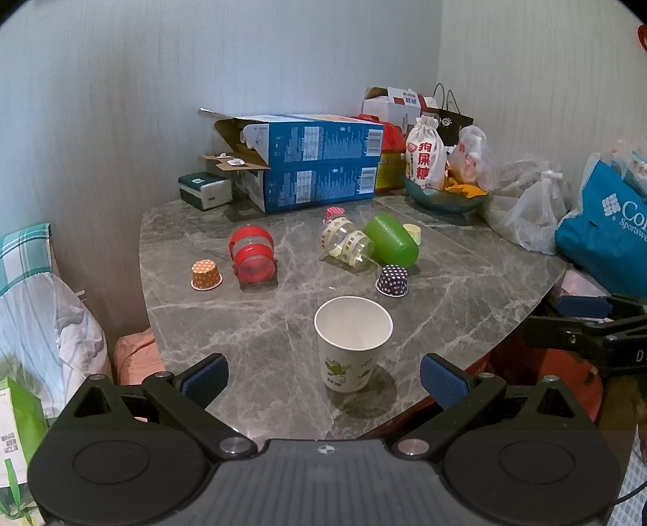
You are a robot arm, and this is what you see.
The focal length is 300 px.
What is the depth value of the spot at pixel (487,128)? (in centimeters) I'd estimate 89.6 cm.
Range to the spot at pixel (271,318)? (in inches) Somewhere near 15.2 in.
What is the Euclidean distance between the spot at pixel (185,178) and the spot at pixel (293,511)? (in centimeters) Straight line: 81.5 cm.
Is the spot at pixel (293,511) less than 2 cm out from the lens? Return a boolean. false
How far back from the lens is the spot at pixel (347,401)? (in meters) Looks like 0.291 m.
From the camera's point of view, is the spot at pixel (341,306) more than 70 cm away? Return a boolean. false
